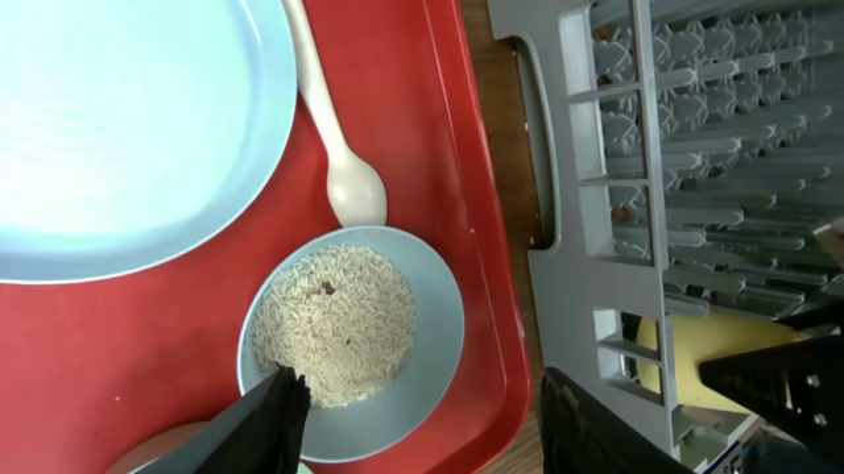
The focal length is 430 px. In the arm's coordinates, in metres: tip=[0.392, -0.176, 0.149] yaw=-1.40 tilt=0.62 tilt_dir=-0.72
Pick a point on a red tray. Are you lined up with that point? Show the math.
Red tray: pixel (119, 344)
Where the gripper would land, going straight down: (282, 279)
Gap right in the picture ~ -0.074 m
Gap up in the picture ~ -0.027 m
Picture right, in the arm's axes = (cos(yaw), sin(yaw)) = (cos(-1.40), sin(-1.40)) = (0.170, -0.985)
Picture up, in the arm's axes = (-sin(yaw), cos(yaw)) = (0.985, 0.170)
Move = gap right * picture right + gap up * picture up = -0.074 * (0.170, -0.985) + (-0.027) * (0.985, 0.170) = (-0.039, 0.068) m
Goal = tip + move = (0.392, -0.176) + (-0.039, 0.068) = (0.353, -0.108) m
Length of the move = sqrt((-0.039)**2 + 0.068**2) = 0.078 m
Lined up (within 0.02 m)? 0.078 >= 0.02, so no
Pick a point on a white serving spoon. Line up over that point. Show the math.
White serving spoon: pixel (356, 186)
Where the gripper would land, going straight down: (282, 279)
Gap right in the picture ~ 0.042 m
Gap up in the picture ~ 0.051 m
Picture right, in the arm's axes = (cos(yaw), sin(yaw)) = (cos(-1.40), sin(-1.40)) = (0.170, -0.985)
Picture up, in the arm's axes = (-sin(yaw), cos(yaw)) = (0.985, 0.170)
Move = gap right * picture right + gap up * picture up = 0.042 * (0.170, -0.985) + 0.051 * (0.985, 0.170) = (0.057, -0.033) m
Goal = tip + move = (0.392, -0.176) + (0.057, -0.033) = (0.449, -0.209) m
Length of the move = sqrt(0.057**2 + (-0.033)**2) = 0.066 m
Lined up before moving (within 0.02 m)? 0.066 >= 0.02, so no
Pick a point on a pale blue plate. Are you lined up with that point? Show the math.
Pale blue plate: pixel (148, 84)
Where the gripper would land, going straight down: (282, 279)
Gap right in the picture ~ -0.058 m
Gap up in the picture ~ 0.095 m
Picture right, in the arm's axes = (cos(yaw), sin(yaw)) = (cos(-1.40), sin(-1.40)) = (0.170, -0.985)
Picture up, in the arm's axes = (-sin(yaw), cos(yaw)) = (0.985, 0.170)
Move = gap right * picture right + gap up * picture up = -0.058 * (0.170, -0.985) + 0.095 * (0.985, 0.170) = (0.084, 0.073) m
Goal = tip + move = (0.392, -0.176) + (0.084, 0.073) = (0.476, -0.103) m
Length of the move = sqrt(0.084**2 + 0.073**2) = 0.111 m
Lined up (within 0.02 m)? 0.111 >= 0.02, so no
